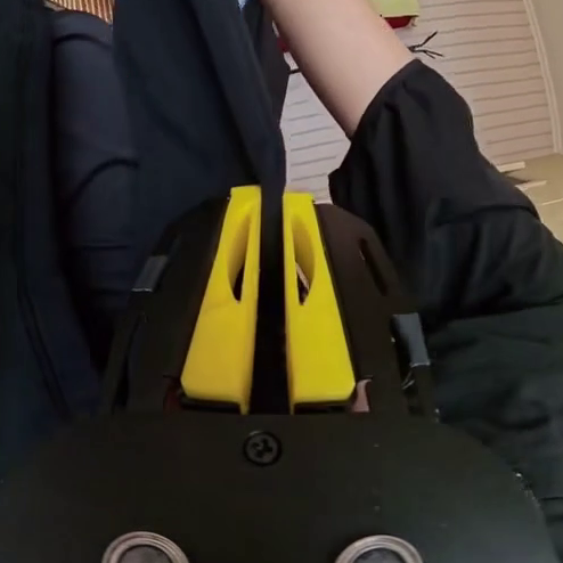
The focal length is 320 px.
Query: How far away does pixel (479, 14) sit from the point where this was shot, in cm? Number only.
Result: 181.2
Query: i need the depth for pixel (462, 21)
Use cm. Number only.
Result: 186.8
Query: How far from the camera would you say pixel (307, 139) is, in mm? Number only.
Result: 2503
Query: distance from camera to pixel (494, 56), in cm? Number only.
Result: 197.3
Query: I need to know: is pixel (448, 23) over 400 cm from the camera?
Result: No
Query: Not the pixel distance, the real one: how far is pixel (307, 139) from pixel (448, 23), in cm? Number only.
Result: 166.8
